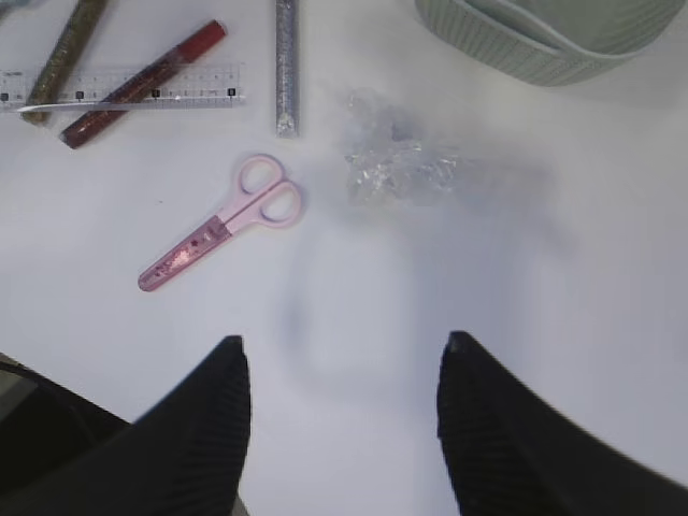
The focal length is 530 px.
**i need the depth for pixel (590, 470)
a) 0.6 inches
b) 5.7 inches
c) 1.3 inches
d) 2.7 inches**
d

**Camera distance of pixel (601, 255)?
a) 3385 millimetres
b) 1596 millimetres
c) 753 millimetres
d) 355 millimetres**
d

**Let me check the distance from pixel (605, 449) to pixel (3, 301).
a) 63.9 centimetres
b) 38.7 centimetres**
b

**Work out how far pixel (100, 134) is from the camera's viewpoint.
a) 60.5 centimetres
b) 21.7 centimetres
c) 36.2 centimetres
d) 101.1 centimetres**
c

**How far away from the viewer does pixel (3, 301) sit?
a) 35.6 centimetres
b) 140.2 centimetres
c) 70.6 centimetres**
a

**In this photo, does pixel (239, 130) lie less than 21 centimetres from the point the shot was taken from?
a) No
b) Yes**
a

